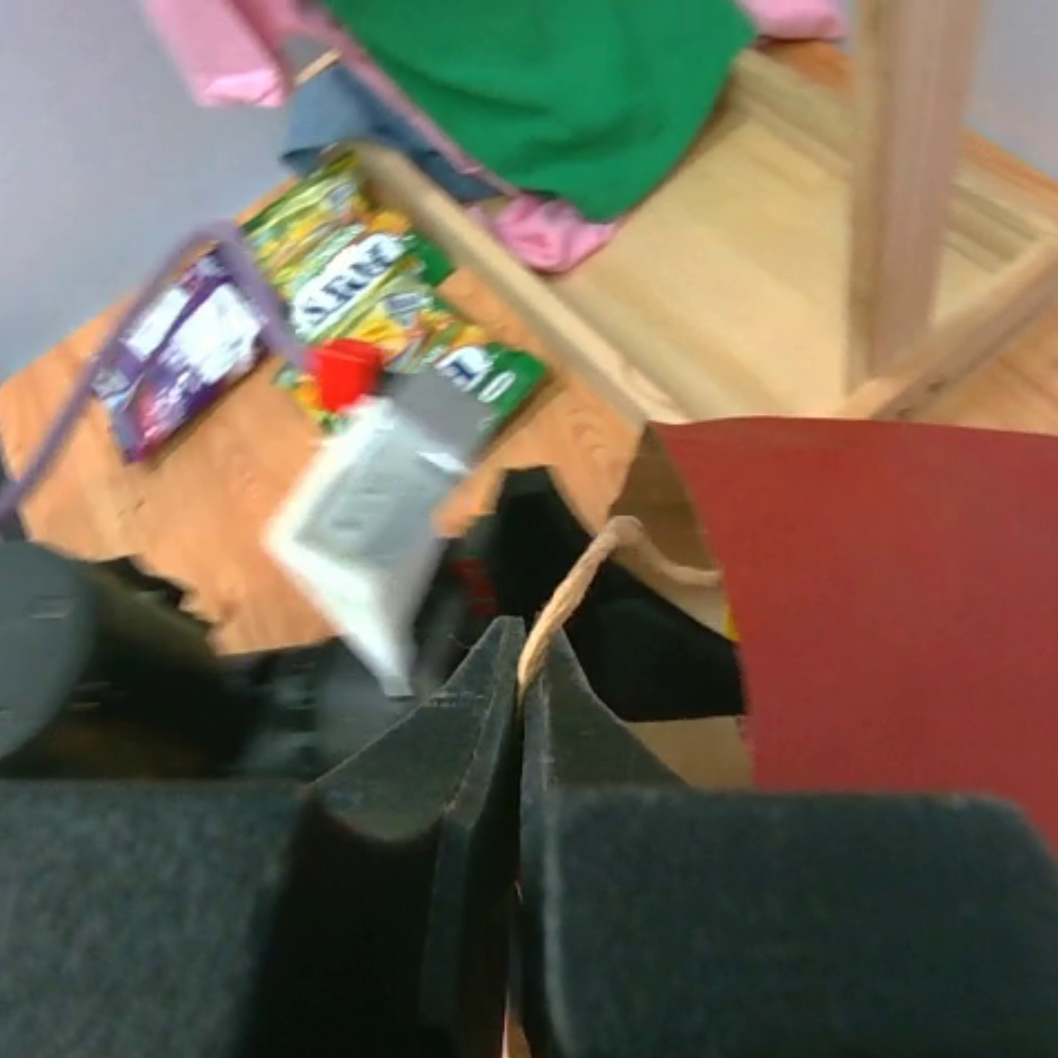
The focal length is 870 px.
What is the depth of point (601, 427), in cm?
55.1
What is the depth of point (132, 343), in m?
0.685
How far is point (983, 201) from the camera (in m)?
0.484
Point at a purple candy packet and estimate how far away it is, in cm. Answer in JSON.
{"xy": [194, 343], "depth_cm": 65.0}
